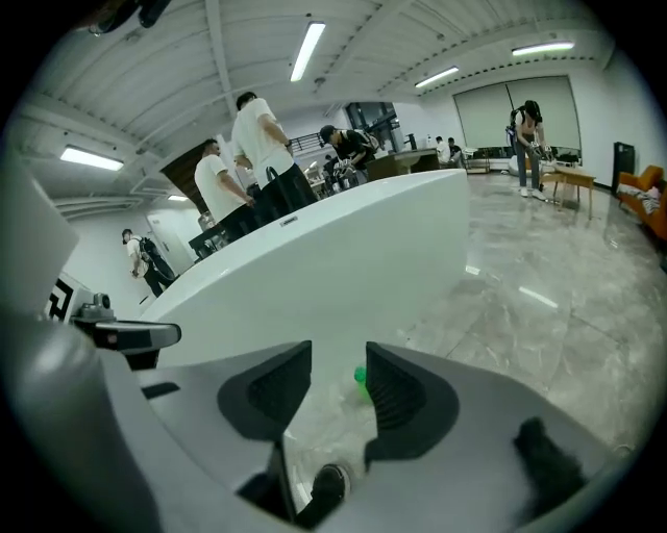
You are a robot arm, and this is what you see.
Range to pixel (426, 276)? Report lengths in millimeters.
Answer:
Roughly 568 millimeters.
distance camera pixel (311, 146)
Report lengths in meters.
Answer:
The depth is 7.931 meters.
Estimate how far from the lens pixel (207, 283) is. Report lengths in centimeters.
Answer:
About 27.8 centimeters.
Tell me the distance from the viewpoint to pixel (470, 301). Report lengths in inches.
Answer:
The camera is 24.5 inches from pixel (470, 301).
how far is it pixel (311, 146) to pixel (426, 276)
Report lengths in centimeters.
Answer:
Just about 1044.4 centimeters.
